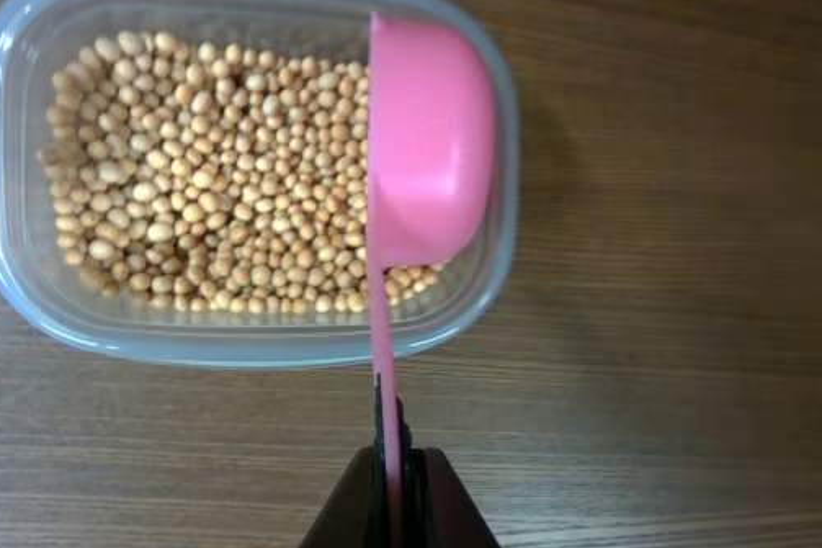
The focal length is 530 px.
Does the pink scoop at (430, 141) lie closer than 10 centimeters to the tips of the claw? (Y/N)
Y

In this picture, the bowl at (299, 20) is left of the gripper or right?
left

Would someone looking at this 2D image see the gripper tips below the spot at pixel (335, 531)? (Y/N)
N

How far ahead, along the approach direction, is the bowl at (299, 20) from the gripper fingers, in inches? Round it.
about 5 inches

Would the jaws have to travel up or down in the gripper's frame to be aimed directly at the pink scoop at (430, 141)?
up

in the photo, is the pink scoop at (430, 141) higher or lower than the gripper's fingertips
higher

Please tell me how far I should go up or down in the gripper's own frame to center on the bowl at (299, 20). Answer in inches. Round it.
3 inches up

